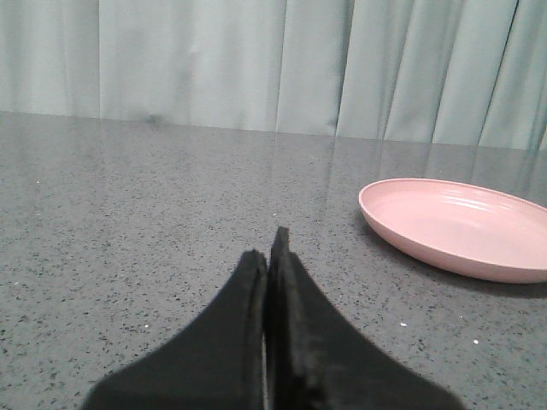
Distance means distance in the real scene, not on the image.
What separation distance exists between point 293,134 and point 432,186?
36.0 centimetres

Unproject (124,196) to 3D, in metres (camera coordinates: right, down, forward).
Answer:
(-0.156, 0.011, 0.437)

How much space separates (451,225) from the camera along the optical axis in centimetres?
42.8

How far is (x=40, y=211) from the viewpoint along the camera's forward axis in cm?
38.8

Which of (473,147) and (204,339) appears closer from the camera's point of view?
(204,339)

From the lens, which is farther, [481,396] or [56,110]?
[56,110]

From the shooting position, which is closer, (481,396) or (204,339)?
(204,339)

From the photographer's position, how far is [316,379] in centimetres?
6.1

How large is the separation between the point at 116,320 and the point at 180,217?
15.6cm

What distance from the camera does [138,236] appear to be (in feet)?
1.175

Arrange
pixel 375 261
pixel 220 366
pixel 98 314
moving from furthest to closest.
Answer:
pixel 375 261 > pixel 98 314 > pixel 220 366

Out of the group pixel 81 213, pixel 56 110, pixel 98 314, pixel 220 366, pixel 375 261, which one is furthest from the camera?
pixel 56 110

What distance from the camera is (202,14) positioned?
71.8 cm

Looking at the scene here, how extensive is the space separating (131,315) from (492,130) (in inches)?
30.96

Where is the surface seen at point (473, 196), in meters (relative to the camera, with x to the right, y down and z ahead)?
(0.222, 0.011, 0.471)

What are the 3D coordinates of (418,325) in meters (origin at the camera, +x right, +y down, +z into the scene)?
(0.093, 0.090, 0.272)

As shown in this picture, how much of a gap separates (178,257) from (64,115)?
0.569 metres

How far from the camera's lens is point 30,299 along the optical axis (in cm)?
26.6

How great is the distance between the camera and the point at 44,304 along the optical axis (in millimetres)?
262

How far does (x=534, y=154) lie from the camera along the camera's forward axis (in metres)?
0.807

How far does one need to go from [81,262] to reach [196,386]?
0.946 feet

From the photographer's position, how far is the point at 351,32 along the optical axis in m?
0.729

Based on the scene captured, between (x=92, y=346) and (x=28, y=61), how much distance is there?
2.185ft
